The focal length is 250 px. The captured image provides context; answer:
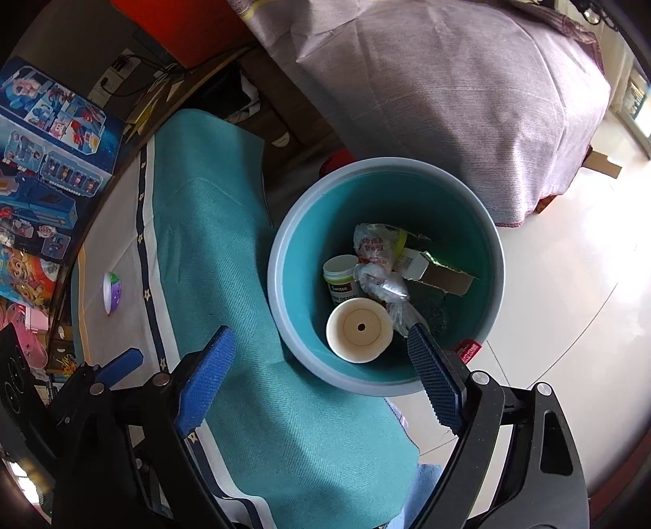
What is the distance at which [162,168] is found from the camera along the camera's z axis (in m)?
0.314

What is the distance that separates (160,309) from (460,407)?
29.4 centimetres

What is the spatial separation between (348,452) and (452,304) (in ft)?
0.626

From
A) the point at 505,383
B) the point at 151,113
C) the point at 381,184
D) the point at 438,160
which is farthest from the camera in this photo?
the point at 505,383

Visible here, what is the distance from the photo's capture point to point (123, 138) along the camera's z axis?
1.411 feet

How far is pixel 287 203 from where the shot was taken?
756mm

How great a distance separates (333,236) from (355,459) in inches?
10.79

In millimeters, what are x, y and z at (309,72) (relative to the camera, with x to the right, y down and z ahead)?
(-19, -287, 299)

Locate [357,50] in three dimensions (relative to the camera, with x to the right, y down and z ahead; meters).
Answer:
(0.047, -0.281, 0.242)

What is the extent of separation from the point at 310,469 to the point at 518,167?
338 millimetres

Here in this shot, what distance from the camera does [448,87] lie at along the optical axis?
19.2 centimetres

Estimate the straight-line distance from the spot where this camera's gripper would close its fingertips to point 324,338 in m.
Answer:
0.165

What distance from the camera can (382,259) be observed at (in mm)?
278

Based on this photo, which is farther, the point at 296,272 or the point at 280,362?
the point at 296,272

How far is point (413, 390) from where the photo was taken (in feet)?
0.604

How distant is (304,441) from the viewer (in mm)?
163

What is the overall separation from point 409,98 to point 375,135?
84mm

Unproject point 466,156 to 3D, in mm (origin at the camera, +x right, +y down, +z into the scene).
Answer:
(143, -104, 202)

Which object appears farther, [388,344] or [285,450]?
[388,344]

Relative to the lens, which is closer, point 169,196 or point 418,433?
point 169,196

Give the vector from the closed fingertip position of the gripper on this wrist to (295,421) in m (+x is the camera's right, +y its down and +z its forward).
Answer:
(-0.023, 0.092, 0.041)

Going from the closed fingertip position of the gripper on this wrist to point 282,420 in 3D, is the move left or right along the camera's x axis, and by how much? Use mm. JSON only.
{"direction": "left", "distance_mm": 33}

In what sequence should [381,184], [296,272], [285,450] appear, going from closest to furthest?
[285,450]
[381,184]
[296,272]

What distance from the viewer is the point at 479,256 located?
0.213m

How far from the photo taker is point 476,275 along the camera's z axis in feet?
0.722

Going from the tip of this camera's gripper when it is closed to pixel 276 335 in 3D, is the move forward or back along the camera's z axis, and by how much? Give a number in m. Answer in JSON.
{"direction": "forward", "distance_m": 0.100}

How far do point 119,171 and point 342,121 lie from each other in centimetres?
46.5
